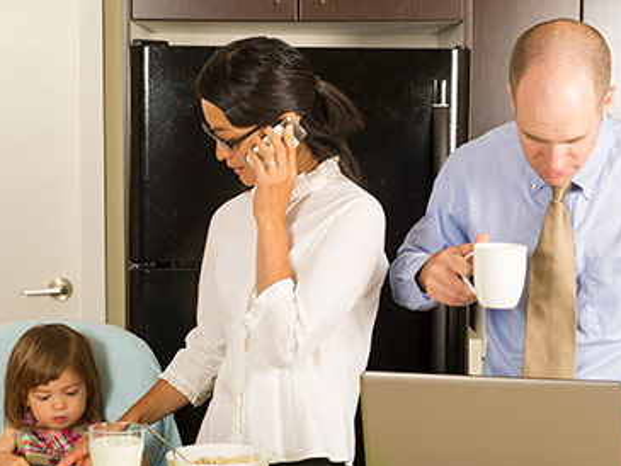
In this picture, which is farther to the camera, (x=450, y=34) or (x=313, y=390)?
(x=450, y=34)

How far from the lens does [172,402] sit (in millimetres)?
2128

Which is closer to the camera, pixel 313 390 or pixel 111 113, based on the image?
pixel 313 390

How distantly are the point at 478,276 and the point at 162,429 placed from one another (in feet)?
3.11

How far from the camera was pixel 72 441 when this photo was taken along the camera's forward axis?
7.78 feet

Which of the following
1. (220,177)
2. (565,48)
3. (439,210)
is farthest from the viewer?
(220,177)

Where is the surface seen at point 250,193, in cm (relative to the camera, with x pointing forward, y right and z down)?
(204, -11, -7)

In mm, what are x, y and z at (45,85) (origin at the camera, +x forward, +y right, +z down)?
(3170, -753, -417)

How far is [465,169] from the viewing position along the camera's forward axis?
2.06 meters

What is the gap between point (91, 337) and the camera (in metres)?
2.40

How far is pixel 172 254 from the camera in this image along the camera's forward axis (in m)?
2.84

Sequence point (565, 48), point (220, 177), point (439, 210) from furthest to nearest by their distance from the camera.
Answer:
point (220, 177)
point (439, 210)
point (565, 48)

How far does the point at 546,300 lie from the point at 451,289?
17cm

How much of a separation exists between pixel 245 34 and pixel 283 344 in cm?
163

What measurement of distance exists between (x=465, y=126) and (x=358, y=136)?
278 millimetres

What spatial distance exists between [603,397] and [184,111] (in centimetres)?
169

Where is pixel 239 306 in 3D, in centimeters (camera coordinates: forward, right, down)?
(195, -12, 13)

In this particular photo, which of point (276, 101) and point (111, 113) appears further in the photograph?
point (111, 113)

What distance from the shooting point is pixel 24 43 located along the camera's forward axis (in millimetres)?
3165

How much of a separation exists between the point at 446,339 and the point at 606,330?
971 millimetres

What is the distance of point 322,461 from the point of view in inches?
73.5

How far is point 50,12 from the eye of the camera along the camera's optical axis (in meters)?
3.16

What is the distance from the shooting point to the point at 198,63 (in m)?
2.80
